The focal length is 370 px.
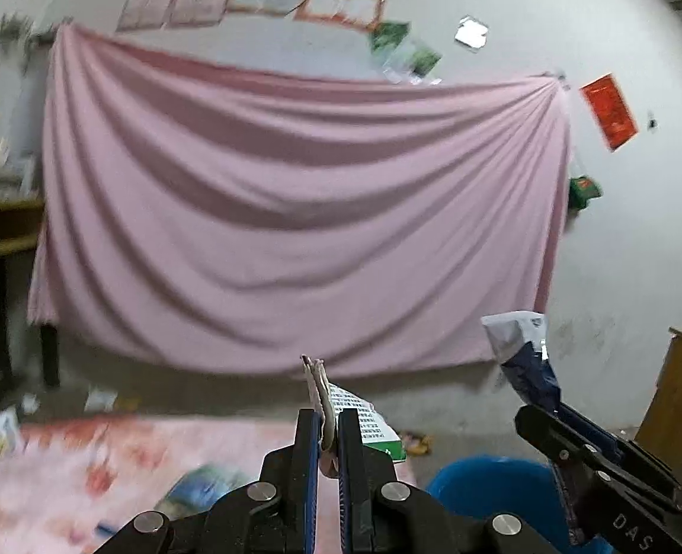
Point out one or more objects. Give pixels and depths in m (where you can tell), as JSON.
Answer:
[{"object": "pink floral cover", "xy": [43, 527], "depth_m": 0.141}, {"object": "folded white-and-green paper leaflet", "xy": [363, 423]}, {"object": "colourful packet", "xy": [203, 482], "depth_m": 0.250}]

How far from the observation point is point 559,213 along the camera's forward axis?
1.143m

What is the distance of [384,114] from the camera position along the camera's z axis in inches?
41.00

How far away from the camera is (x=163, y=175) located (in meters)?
0.959

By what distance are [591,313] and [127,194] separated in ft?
5.993

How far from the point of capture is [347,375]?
112.7 cm

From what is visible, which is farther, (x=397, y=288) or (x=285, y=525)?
(x=397, y=288)

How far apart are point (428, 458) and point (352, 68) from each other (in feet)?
4.401

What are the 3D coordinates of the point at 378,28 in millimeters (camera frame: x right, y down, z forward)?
(139, -863, 1038)

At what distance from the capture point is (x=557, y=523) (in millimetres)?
353

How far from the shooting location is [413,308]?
112.3cm

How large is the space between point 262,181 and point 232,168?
0.320 ft

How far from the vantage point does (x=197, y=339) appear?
100.5cm

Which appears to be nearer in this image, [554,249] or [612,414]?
[554,249]

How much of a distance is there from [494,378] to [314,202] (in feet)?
3.103

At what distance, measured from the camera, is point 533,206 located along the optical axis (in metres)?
1.145

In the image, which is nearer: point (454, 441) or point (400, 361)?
point (400, 361)

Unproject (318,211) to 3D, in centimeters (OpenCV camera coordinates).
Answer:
(-6.5, -19.4, 106.0)
